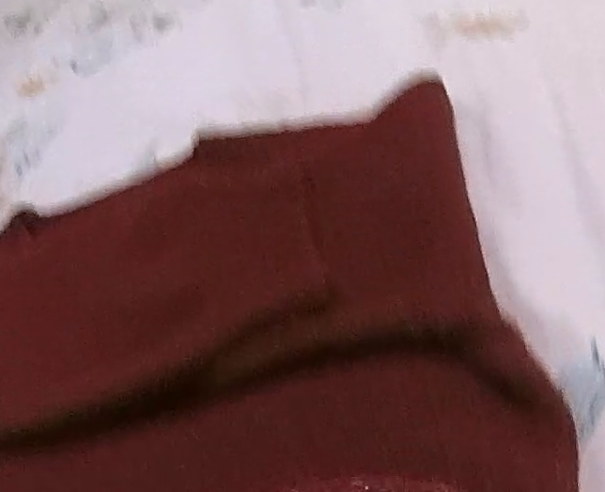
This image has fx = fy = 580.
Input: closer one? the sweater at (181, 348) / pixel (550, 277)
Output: The closer one is pixel (550, 277).
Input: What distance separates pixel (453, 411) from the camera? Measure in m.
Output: I'd estimate 0.216 metres.
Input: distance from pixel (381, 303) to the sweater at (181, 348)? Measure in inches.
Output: Somewhere around 4.2 inches.
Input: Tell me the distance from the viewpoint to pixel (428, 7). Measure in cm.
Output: Approximately 45.8 centimetres.
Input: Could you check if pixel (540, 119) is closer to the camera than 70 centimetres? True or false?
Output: true
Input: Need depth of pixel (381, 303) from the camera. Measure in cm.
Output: About 26.1 centimetres.
